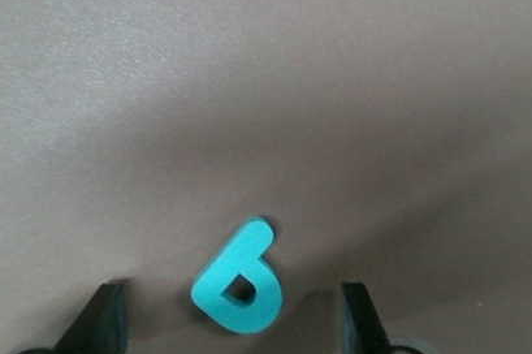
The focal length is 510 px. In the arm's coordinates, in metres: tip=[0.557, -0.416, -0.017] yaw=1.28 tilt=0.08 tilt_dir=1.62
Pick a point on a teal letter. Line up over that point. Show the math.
Teal letter: at (238, 279)
Where the gripper would land: (232, 304)
Gap right in the image ≈ 0.002 m
Gap up in the image ≈ 0.012 m
Image right, in the arm's axes = (cos(yaw), sin(yaw)) = (cos(1.28), sin(1.28)) = (0.287, 0.958)
Image up, in the arm's axes = (-sin(yaw), cos(yaw)) = (-0.958, 0.287)
Move = gap right * image right + gap up * image up = 0.002 * (0.287, 0.958) + 0.012 * (-0.958, 0.287) = (-0.011, 0.005) m
Goal = tip + move = (0.557, -0.416) + (-0.011, 0.005) = (0.546, -0.411) m
Distance to move = sqrt((-0.011)^2 + 0.005^2) = 0.012 m
Already lined up (within 0.02 m)? 0.012 < 0.02, so yes
